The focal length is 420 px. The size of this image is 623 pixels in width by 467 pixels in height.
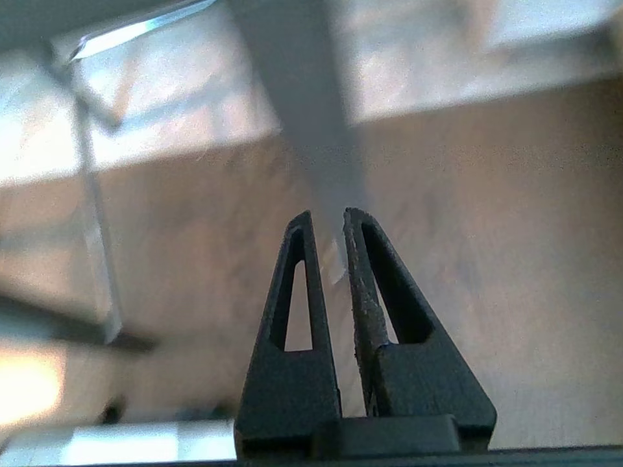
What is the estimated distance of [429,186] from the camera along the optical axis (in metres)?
0.641

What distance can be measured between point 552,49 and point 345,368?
59.7 cm

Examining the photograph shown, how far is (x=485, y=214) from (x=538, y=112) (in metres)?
0.188

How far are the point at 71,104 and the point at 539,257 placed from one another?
0.876 meters

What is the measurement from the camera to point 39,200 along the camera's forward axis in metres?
0.754

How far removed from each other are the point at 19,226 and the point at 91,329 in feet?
1.225

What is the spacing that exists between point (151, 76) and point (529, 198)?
0.698m

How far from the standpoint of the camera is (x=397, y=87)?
0.701 metres

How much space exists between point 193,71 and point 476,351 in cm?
67.9

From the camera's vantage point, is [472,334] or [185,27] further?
[185,27]

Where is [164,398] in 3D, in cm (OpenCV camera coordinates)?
(-21.8, 24.5, 60.9)

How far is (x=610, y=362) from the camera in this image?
533mm

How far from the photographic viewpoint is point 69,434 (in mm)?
617

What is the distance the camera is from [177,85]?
778 mm

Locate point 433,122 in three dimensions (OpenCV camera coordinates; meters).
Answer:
(0.194, -0.177, 0.672)

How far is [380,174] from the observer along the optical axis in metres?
0.659

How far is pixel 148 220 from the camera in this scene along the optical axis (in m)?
0.701

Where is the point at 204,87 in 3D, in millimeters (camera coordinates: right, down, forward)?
(-199, -269, 764)

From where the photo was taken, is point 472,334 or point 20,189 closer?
point 472,334

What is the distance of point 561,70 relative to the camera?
0.658m
